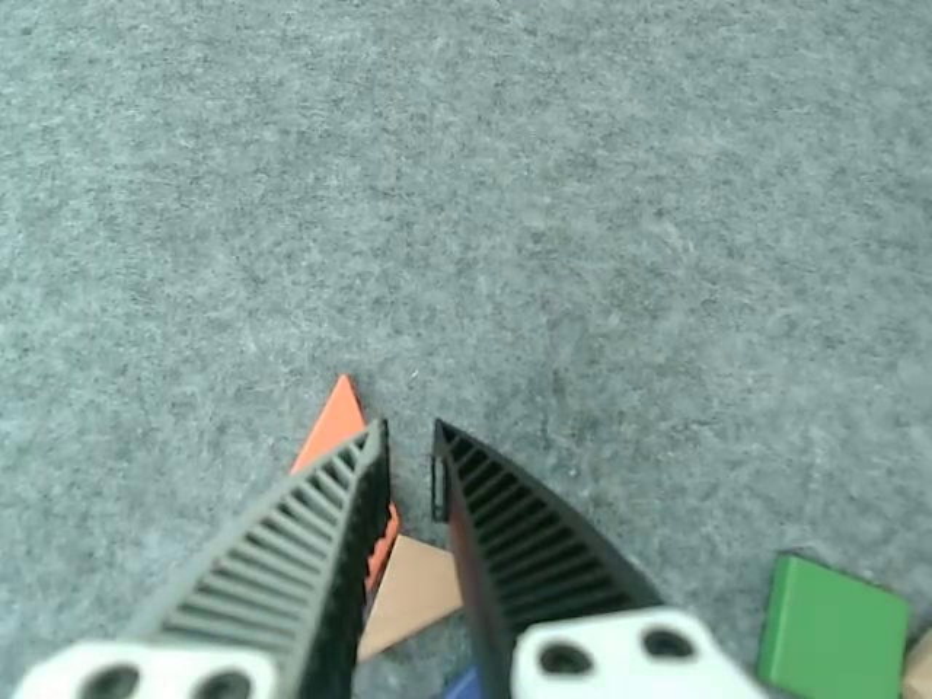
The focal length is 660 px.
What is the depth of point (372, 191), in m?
0.233
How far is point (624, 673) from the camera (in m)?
0.071
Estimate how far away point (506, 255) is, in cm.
22.9
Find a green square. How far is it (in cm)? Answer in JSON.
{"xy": [830, 641], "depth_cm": 18.1}
